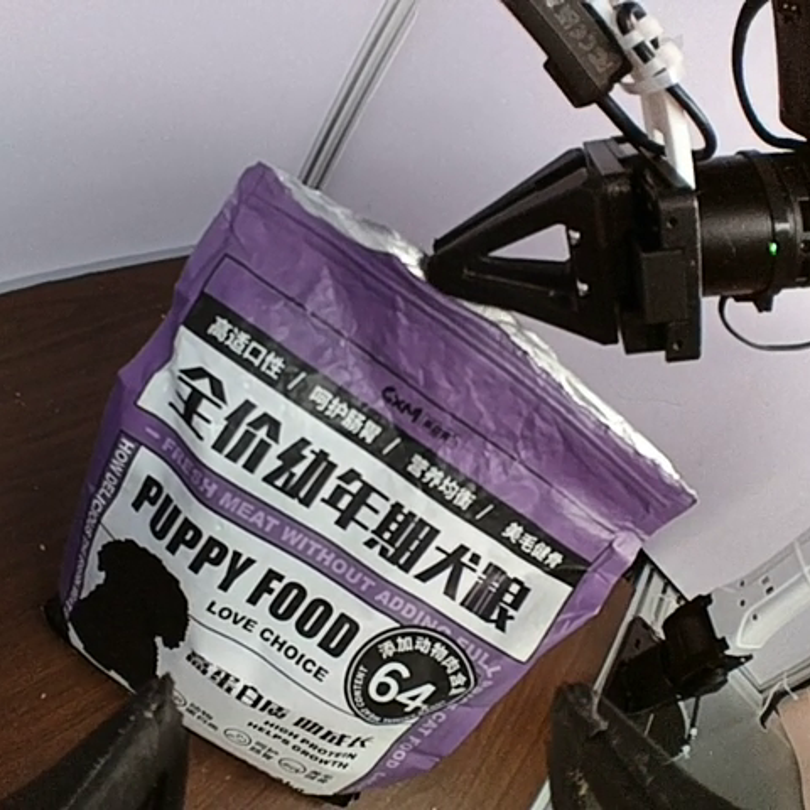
Please estimate how far the bag near 360,502 lies ahead of the gripper tips along its pointing axis.
a: 32.4cm
b: 15.4cm
Answer: b
What's the sideways correction so the jaws line up with the bag near 360,502?
Answer: 0.4cm to the left
